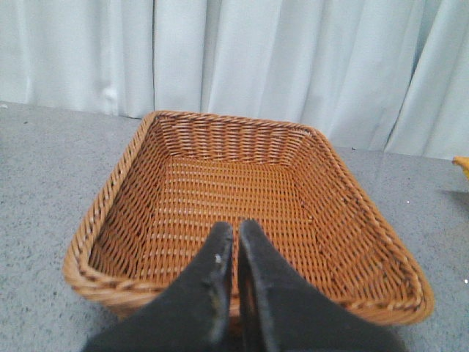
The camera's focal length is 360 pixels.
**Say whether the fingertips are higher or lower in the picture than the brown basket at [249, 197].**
Lower

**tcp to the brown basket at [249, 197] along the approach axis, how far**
286 millimeters

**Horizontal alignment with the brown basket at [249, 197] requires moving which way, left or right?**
Right

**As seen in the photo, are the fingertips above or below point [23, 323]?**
Above

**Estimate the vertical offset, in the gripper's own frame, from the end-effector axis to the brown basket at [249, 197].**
117 millimeters down

